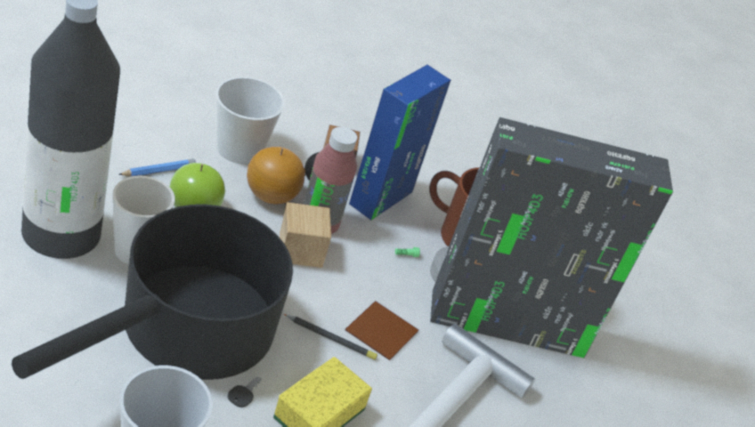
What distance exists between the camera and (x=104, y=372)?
1222 mm

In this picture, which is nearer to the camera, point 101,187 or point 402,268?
point 101,187

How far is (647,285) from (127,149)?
67.9 centimetres

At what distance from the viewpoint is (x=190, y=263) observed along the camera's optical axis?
1.352 metres

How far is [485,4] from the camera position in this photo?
195.6cm

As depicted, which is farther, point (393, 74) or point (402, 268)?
point (393, 74)

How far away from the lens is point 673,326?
4.864ft

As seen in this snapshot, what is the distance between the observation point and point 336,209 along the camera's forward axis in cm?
142.8

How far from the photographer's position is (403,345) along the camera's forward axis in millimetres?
1346

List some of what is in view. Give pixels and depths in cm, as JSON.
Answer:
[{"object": "bottle", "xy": [69, 135], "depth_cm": 120.7}, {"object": "pencil", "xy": [157, 168], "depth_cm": 145.7}]

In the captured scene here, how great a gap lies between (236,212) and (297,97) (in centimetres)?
37.9

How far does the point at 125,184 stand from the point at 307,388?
310 millimetres

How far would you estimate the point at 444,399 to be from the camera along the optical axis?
1.270m

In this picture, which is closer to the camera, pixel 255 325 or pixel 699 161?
pixel 255 325

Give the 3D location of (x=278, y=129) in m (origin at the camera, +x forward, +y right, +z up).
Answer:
(1.584, -0.131, 0.111)

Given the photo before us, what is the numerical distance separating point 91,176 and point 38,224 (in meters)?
0.090

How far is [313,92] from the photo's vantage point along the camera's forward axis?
5.454 ft

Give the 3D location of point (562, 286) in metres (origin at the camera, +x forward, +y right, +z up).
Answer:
(1.330, 0.205, -0.081)
